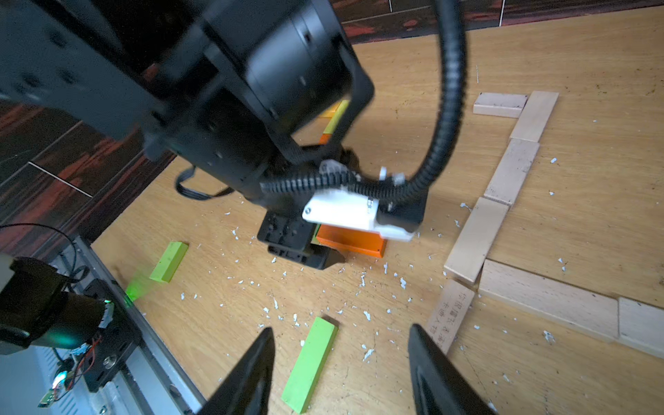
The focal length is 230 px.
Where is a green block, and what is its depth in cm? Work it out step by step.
Position in the image: (298, 391)
Opposite edges: (297, 360), (321, 370)
Size in pixels = sqrt((321 - 297)^2 + (370 - 360)^2) = 26 px
Actual size: about 2.7 cm
Depth = focal length * actual size / size in pixels = 230 * 2.7 / 26 = 23.9 cm
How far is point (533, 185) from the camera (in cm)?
26.2
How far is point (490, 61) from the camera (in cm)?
40.3
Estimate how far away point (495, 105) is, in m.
0.327
